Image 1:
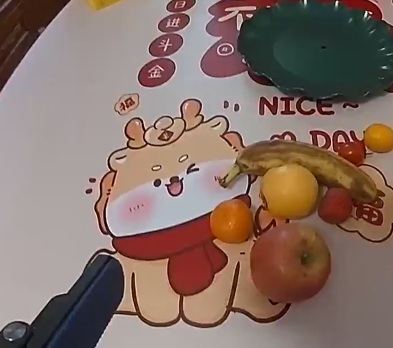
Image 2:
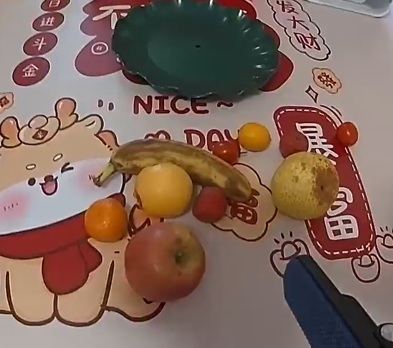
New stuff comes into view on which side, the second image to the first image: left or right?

Left.

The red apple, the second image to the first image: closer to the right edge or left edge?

Right edge.

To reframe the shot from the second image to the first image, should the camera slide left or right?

Left.

